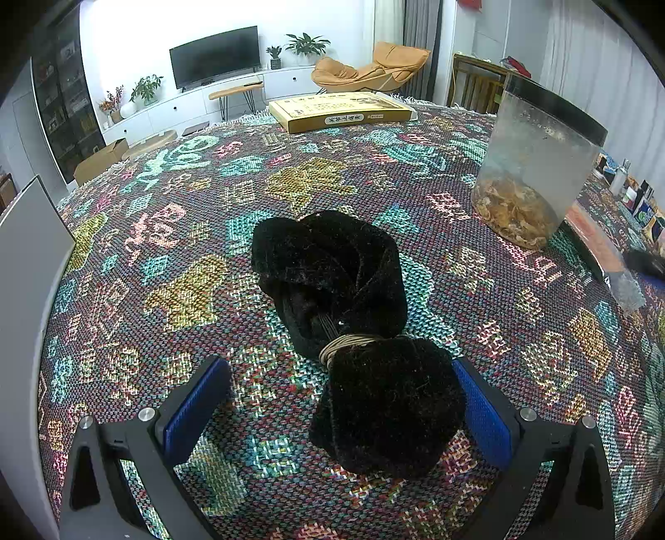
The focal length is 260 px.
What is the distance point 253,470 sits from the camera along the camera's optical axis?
8.2cm

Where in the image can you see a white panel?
[25, 266]

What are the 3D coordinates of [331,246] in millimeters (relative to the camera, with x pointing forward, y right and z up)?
(96, -2, 15)

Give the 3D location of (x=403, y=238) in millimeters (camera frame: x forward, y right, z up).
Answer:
(158, 43, 30)

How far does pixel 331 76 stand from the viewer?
1.391 metres

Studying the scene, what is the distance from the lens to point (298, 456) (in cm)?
8.7

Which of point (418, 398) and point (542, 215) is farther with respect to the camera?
point (542, 215)

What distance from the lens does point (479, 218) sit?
0.174m

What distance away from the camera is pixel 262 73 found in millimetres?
1699

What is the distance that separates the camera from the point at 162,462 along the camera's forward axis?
0.044m

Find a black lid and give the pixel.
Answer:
[555,109]

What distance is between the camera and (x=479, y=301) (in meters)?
0.130

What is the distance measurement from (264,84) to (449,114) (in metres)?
2.286

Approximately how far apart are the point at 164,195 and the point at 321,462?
0.848 feet

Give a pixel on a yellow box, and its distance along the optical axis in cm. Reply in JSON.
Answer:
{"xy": [341, 110], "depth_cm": 27.2}

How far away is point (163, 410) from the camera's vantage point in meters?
0.065

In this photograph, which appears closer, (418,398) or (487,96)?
(418,398)

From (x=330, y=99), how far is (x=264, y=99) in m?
2.279

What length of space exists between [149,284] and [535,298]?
254 millimetres

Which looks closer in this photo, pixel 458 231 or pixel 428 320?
pixel 428 320

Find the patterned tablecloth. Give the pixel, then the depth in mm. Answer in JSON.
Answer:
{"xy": [187, 208], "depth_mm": 184}
